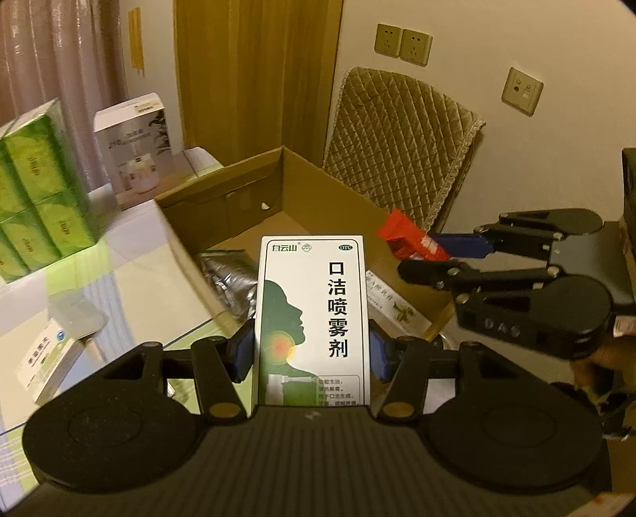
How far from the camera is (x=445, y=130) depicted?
0.585 metres

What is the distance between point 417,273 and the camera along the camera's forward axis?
7.34 inches

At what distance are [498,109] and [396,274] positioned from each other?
0.497m

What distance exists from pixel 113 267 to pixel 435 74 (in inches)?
31.27

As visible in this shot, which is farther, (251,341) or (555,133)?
(555,133)

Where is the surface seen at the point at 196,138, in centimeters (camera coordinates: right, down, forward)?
(-28.5, -27.5, 62.0)

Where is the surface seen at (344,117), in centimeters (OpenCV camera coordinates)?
(8.1, -38.9, 76.9)

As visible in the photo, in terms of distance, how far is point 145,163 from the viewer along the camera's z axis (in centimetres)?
44.0

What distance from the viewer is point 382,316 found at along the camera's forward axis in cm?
35.8

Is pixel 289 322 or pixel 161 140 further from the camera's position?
pixel 161 140

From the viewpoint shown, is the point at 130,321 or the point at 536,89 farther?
the point at 536,89

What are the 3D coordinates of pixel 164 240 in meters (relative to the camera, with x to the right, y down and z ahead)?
(-0.249, -0.022, 0.435)

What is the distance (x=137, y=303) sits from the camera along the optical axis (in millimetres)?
350

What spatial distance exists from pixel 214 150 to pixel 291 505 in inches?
29.70

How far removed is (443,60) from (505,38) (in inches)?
7.00

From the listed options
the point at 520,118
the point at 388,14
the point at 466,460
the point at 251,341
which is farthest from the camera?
the point at 388,14

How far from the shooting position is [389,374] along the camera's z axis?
0.328 ft

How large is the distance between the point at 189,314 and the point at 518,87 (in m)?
0.756

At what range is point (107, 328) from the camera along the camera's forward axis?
31.4cm

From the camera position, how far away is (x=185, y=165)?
58.1cm

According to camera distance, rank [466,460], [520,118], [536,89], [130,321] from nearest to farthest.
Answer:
1. [466,460]
2. [130,321]
3. [536,89]
4. [520,118]

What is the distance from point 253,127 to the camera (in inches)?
28.42

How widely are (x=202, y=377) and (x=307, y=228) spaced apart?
0.406 m
